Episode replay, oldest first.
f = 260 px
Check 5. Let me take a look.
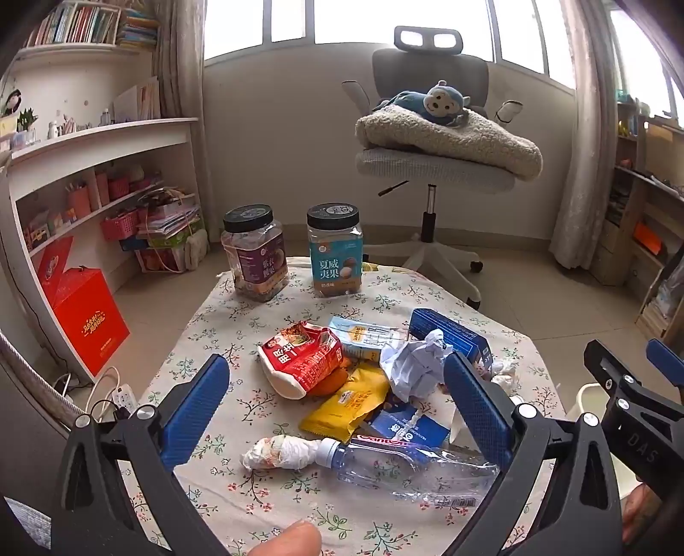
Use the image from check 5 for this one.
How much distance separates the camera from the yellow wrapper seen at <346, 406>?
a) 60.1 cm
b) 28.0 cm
b
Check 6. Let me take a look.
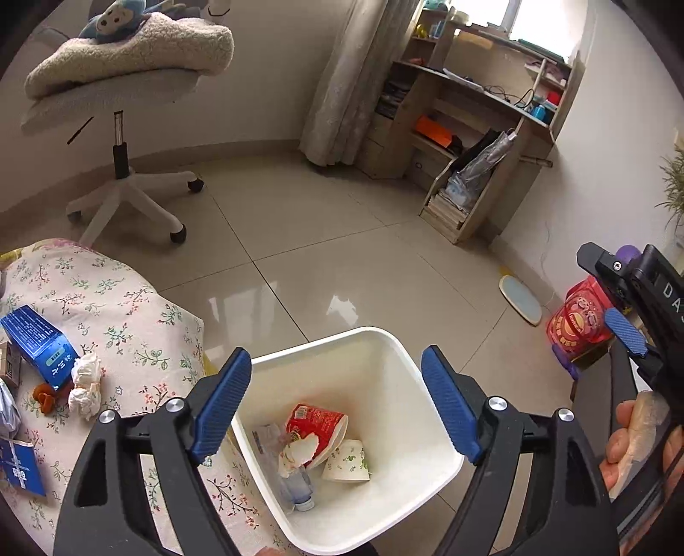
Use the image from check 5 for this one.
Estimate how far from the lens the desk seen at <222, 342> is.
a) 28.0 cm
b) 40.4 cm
b
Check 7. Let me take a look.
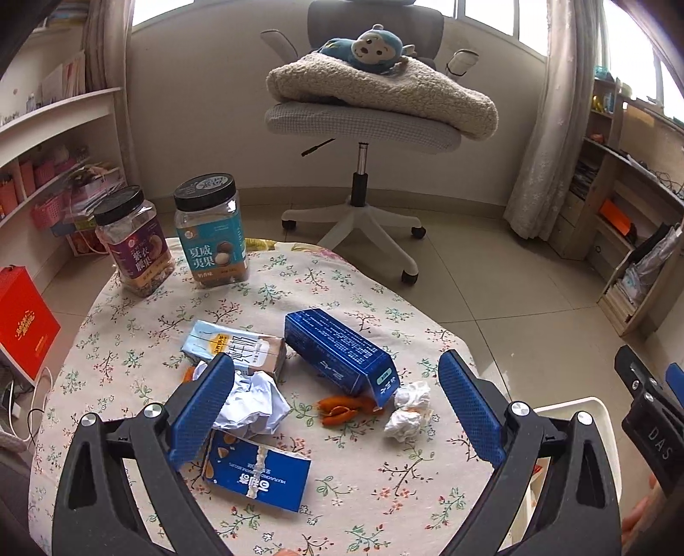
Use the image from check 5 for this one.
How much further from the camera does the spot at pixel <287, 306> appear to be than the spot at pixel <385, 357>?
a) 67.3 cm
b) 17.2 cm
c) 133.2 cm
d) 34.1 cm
b
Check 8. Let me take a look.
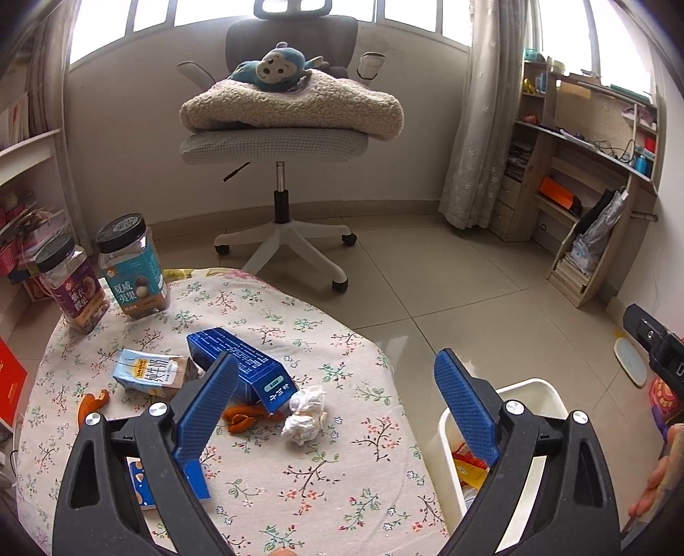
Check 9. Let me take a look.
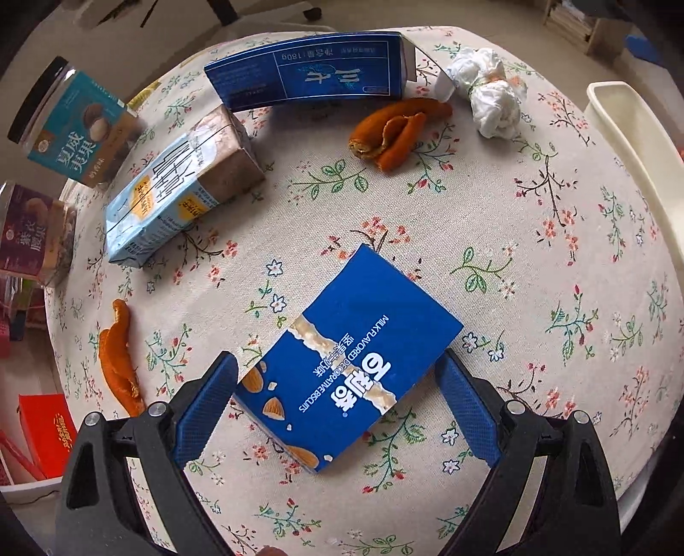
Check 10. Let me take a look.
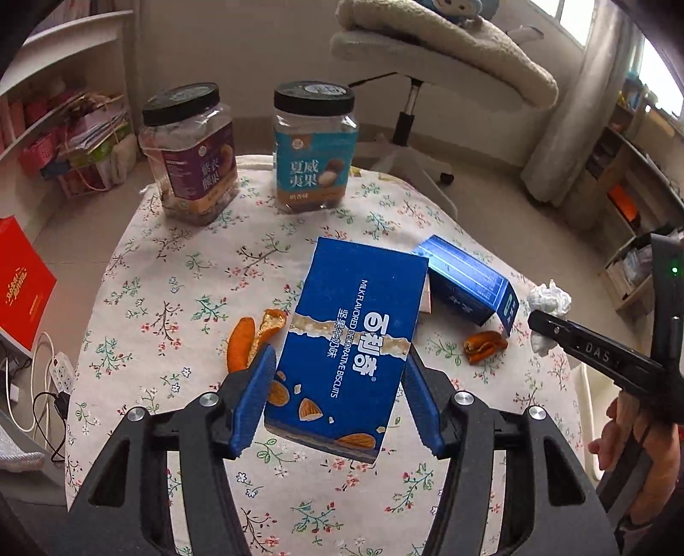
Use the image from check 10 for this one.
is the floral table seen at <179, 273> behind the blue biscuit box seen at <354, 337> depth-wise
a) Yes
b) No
a
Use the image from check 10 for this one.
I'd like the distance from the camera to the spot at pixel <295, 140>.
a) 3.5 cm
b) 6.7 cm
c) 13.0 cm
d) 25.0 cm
d
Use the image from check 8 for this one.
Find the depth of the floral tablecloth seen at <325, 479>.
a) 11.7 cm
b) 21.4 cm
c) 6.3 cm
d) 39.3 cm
b
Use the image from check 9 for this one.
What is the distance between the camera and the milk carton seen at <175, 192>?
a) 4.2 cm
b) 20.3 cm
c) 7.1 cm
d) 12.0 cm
d
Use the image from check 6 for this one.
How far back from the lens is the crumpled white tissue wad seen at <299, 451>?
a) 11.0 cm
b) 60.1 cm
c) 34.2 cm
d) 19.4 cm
c
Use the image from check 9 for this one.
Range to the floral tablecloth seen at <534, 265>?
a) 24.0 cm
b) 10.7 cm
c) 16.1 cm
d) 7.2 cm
b
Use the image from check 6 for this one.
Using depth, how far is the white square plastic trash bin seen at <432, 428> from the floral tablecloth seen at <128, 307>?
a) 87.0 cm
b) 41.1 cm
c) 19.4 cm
b
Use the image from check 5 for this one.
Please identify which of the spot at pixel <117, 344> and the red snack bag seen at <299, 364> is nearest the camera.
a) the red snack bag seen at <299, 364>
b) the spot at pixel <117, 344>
a
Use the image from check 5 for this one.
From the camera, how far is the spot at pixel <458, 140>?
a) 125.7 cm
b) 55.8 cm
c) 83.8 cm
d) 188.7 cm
b
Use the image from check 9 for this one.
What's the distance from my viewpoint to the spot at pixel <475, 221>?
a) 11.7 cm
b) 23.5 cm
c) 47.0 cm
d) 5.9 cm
a
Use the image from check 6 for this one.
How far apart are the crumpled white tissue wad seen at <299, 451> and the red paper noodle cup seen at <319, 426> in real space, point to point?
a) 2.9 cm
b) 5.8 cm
b
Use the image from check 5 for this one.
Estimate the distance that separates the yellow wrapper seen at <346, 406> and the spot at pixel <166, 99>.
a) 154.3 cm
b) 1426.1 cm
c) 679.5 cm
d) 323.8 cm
a
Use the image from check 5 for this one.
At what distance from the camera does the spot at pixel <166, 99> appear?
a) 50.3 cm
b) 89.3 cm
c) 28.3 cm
b
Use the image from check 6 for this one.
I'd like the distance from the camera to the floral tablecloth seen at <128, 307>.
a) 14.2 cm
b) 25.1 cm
b
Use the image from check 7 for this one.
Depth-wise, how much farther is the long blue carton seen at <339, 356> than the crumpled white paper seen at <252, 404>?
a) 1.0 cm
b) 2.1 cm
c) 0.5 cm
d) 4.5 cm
d
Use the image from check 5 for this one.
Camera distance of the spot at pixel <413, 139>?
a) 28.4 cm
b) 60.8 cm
b
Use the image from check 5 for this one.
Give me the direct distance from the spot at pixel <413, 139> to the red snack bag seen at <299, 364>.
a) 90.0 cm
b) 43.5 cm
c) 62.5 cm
c
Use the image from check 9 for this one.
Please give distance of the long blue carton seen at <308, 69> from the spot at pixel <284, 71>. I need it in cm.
1.3 cm
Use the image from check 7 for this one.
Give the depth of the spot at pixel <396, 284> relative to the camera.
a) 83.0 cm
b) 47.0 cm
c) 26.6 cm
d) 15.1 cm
a
